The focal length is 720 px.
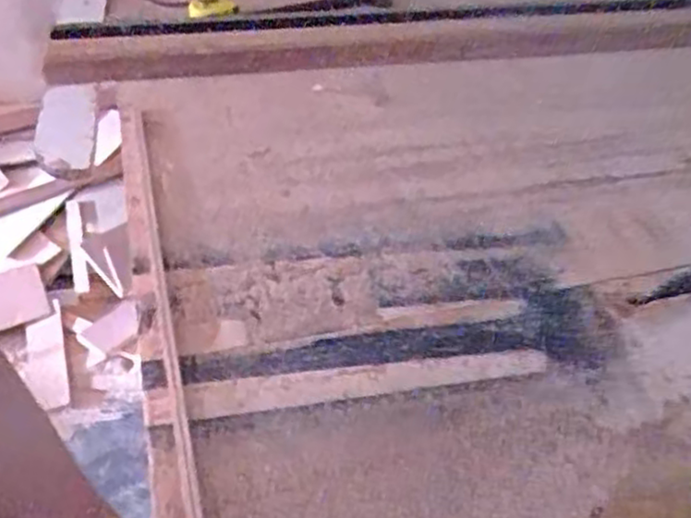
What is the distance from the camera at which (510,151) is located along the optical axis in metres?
0.864

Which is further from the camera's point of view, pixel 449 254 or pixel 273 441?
pixel 449 254

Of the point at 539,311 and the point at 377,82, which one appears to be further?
the point at 377,82

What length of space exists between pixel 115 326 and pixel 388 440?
1.130 metres

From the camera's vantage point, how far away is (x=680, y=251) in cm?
74.3

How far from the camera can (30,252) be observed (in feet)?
5.849

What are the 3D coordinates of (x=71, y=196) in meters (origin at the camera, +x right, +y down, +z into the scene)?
(-0.672, -0.153, 1.764)

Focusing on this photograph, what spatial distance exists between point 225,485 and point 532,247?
1.320 ft

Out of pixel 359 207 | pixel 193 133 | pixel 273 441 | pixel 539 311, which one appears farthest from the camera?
pixel 193 133

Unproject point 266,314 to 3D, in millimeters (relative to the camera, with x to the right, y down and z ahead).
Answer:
(-76, 53, 688)

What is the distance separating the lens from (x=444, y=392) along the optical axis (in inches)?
24.69

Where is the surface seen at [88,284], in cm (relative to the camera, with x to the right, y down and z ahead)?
(-59.7, 5.9, 166.9)

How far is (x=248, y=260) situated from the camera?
2.435 ft

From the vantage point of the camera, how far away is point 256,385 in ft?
2.054

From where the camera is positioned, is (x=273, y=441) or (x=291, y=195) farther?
(x=291, y=195)

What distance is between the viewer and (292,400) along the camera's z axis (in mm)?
621

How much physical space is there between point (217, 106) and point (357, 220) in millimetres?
285

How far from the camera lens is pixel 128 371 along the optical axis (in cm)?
154.6

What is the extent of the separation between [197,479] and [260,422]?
7.2 cm

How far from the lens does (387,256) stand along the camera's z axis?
29.29 inches

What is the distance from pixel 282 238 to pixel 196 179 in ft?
0.500

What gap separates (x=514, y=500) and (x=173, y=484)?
0.864 ft

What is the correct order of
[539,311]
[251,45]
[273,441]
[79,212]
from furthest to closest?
[79,212] > [251,45] > [539,311] > [273,441]
